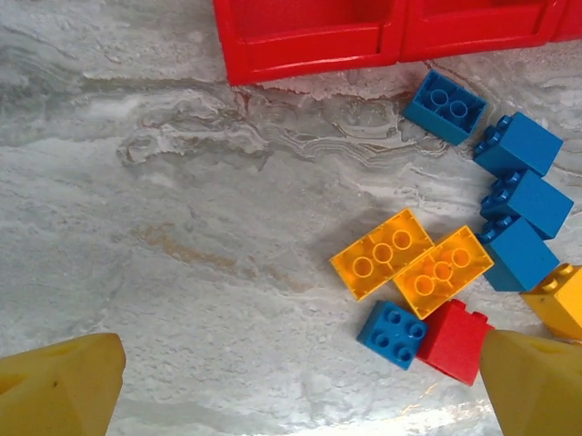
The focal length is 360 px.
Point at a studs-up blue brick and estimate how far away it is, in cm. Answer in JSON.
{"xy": [522, 194], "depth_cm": 23.5}
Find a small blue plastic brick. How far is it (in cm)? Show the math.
Position in the image: (393, 331)
Edge pixels: (381, 355), (406, 311)
Size in pixels = √((406 − 381)² + (355 − 311)²) = 51 px
True size ≈ 3.2 cm
Distance = focal length × true size ÷ size in pixels = 360 × 3.2 ÷ 51 = 22.6 cm
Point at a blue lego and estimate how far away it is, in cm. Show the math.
Position in the image: (443, 108)
Edge pixels: (416, 91), (475, 127)
Size in pixels = √((475 − 416)² + (127 − 91)²) = 69 px
True size ≈ 4.8 cm
Distance = focal length × true size ÷ size in pixels = 360 × 4.8 ÷ 69 = 25.0 cm
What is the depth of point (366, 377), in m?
0.233
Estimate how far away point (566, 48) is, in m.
0.300
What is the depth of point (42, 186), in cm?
23.7
